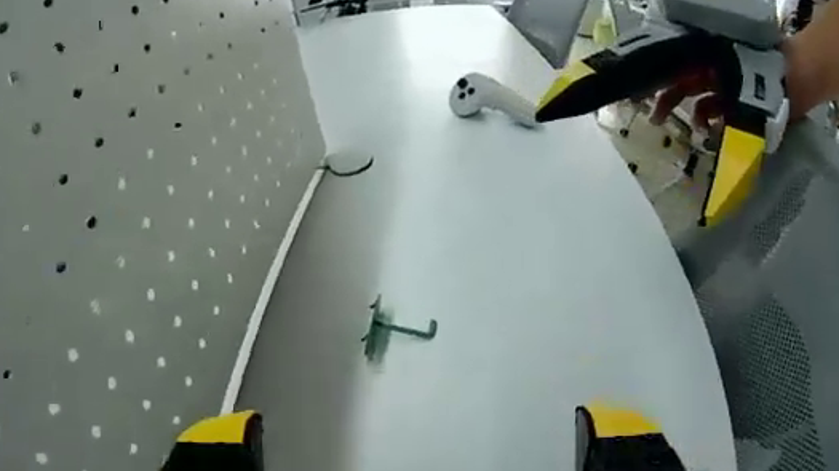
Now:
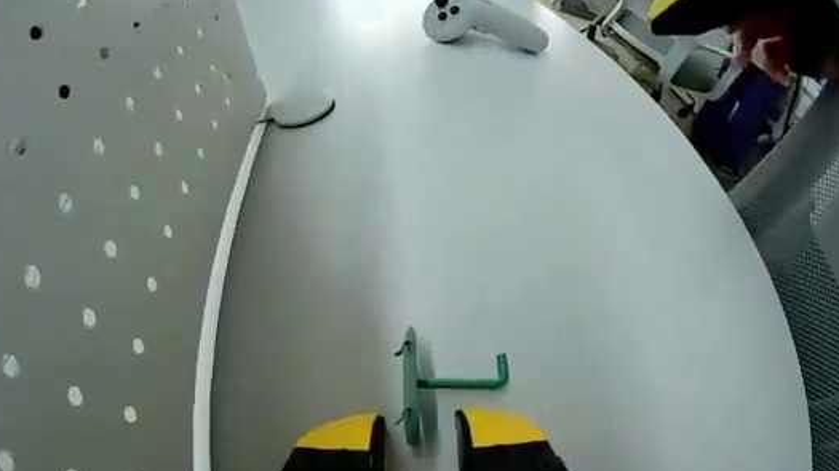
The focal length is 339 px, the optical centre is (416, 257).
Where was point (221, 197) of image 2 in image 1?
[289, 210]
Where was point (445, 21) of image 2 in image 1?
[463, 100]
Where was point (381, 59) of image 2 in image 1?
[413, 127]
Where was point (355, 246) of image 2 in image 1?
[366, 251]
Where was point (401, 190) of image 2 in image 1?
[402, 222]
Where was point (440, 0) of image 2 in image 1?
[461, 82]
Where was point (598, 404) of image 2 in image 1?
[493, 363]
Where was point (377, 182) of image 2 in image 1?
[389, 215]
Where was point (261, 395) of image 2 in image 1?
[291, 323]
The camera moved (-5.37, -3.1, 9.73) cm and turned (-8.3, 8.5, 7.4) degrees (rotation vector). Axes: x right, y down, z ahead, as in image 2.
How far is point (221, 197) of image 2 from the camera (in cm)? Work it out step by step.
Same point in image 1: (289, 210)
Lens distortion: too large to triangulate
Depth: about 16.8 cm
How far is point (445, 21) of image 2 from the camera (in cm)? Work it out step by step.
Same point in image 1: (463, 100)
Lens distortion: too large to triangulate
Depth: about 28.0 cm
